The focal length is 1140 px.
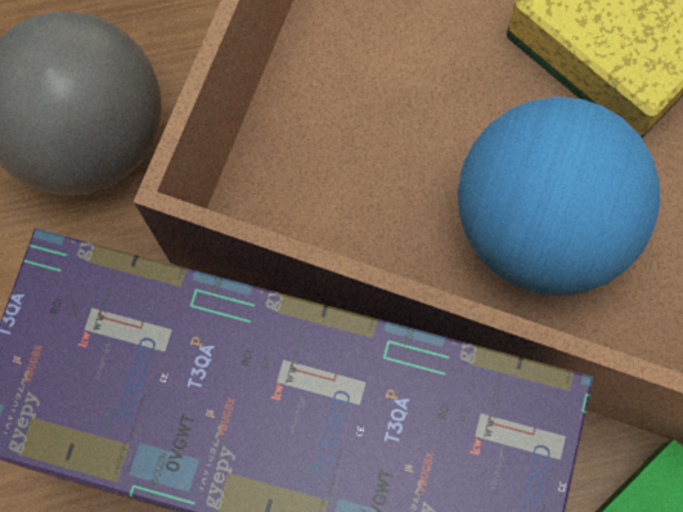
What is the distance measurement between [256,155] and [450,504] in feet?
0.601

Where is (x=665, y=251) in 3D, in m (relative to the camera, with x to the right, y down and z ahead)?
(0.123, -0.002, 0.430)

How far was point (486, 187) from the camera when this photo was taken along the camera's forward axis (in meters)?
0.378

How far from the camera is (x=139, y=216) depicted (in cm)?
43.9

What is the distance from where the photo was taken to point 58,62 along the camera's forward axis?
384 mm

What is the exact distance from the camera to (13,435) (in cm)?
31.3

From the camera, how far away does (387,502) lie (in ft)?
1.006

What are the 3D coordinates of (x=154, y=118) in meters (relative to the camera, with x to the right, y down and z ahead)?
(-0.067, -0.050, 0.410)

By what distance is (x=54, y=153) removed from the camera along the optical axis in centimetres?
39.0

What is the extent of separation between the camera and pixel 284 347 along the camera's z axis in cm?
31.8

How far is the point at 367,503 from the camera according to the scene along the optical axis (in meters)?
0.307
